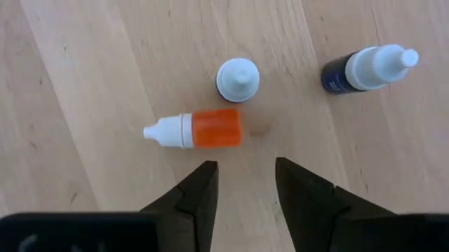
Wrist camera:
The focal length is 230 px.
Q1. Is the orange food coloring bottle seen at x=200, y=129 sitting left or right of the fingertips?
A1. left

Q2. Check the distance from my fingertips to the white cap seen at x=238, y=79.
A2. about 47 mm

